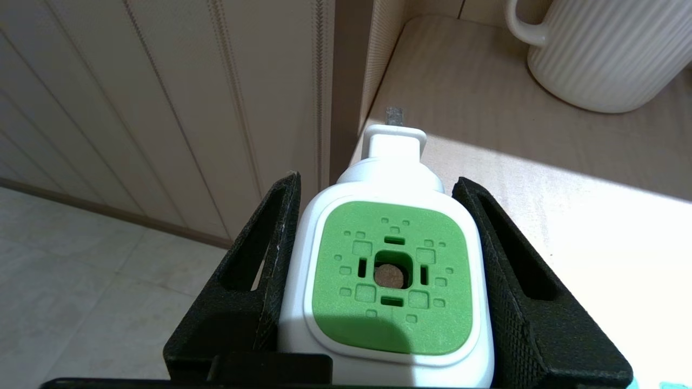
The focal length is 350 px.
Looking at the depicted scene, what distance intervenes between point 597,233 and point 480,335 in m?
0.149

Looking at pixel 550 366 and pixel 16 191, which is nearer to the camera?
pixel 550 366

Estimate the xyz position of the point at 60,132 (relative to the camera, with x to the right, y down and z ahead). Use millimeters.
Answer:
(-635, -148, 760)

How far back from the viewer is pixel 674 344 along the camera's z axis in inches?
6.17

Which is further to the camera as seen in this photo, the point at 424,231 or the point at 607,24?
the point at 607,24

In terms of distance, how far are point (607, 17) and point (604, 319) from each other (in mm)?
169

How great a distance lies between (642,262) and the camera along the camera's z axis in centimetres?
18.0

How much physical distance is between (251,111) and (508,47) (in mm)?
394

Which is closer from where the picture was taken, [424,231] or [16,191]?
[424,231]

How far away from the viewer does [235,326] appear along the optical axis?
0.247 feet

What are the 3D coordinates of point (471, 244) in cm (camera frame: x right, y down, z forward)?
(3.1, 1.1, 9.1)

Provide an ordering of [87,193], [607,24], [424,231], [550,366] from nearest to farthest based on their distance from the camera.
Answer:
[550,366] < [424,231] < [607,24] < [87,193]

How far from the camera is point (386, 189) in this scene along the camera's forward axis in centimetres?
9.8

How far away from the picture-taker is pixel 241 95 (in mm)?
534

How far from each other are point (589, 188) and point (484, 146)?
0.064 meters

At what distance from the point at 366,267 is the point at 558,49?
23.1cm

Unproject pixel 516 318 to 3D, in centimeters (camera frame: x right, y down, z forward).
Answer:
(3.8, 2.7, 8.0)

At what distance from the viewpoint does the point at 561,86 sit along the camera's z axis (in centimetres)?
24.3

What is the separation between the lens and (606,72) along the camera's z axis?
22.3 centimetres

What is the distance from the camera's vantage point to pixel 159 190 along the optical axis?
0.871 m

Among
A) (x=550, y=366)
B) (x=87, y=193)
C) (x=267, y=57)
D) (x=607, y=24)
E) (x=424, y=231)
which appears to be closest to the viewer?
(x=550, y=366)

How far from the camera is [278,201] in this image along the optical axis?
114 millimetres

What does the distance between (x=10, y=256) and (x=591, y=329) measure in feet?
4.440
